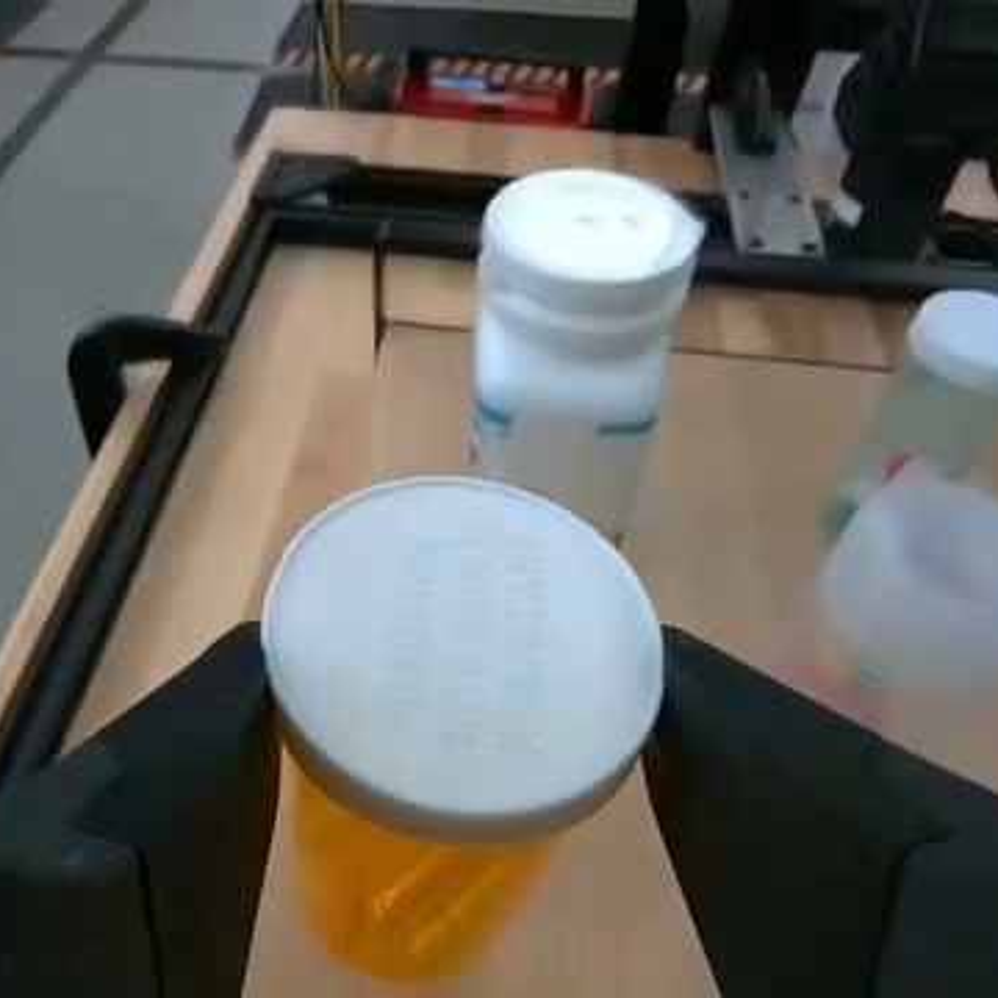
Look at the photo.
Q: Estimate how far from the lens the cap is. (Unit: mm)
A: 96 mm
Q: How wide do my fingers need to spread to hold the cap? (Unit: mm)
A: 43 mm
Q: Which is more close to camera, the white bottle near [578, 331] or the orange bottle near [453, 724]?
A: the orange bottle
